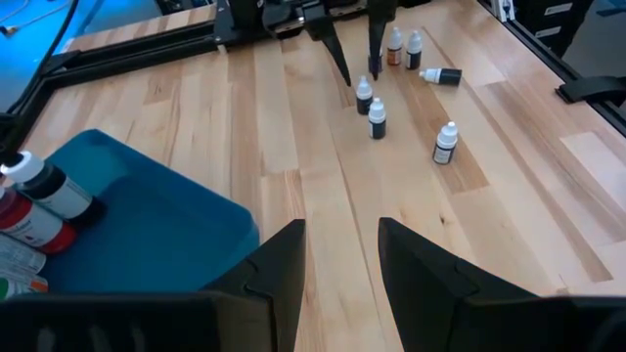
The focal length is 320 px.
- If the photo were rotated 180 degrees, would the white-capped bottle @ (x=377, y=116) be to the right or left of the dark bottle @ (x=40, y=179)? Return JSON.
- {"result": "left"}
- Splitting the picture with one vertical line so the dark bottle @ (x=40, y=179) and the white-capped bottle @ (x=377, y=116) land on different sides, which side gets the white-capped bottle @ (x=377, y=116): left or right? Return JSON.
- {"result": "right"}
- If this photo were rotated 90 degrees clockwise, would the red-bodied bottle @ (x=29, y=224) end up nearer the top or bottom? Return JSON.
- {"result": "top"}
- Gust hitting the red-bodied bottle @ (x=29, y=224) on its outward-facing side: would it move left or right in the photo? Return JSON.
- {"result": "right"}
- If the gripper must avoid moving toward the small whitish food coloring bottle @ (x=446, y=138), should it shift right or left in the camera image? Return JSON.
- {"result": "left"}
